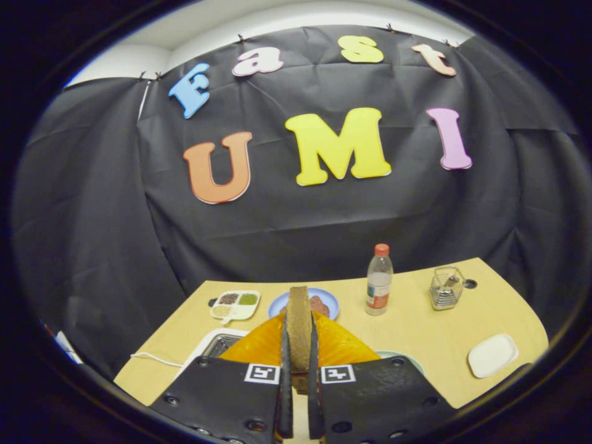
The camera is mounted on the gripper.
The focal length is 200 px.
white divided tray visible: Y.
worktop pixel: (427, 333)
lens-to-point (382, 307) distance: 17.4 in.
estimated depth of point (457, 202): 25.0 in.
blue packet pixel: No blue packet visible.
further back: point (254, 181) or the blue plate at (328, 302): Point (254, 181).
